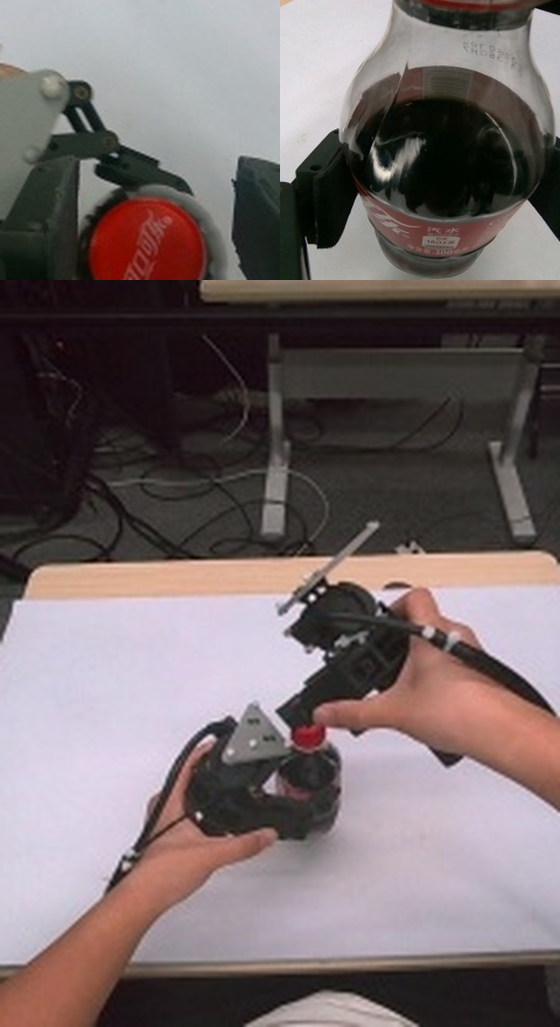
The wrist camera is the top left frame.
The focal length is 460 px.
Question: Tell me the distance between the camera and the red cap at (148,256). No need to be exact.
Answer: 10 centimetres.

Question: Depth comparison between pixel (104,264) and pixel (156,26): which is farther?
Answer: Pixel (156,26).

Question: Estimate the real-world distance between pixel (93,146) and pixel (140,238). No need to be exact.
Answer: 9 centimetres.

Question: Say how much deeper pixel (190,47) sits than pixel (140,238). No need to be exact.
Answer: 24 centimetres.

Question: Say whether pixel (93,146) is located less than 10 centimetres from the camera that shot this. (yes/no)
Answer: No.

